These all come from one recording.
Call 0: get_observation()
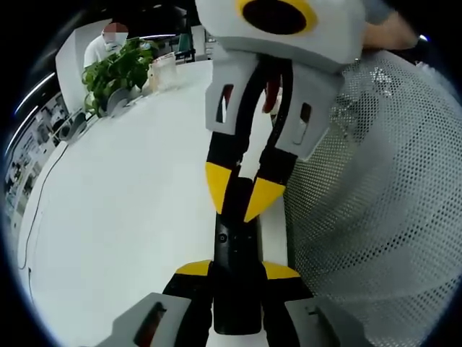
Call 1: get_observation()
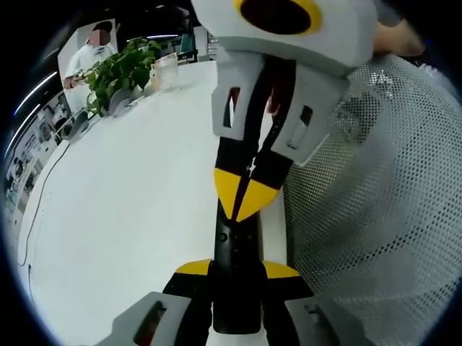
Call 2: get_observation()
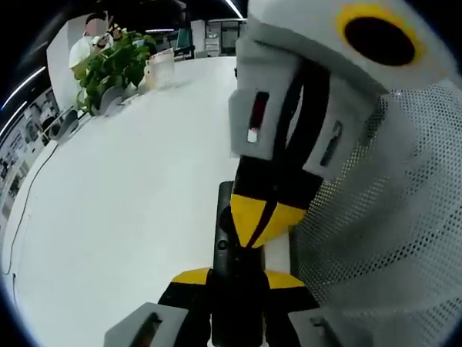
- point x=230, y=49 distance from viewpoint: 451.1 cm.
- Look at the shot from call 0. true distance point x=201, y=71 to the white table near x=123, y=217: 78.4 cm.
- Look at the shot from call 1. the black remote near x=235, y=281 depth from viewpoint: 10.2 cm.
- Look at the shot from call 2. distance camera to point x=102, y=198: 17.7 cm.
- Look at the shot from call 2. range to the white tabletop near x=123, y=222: 15.3 cm.
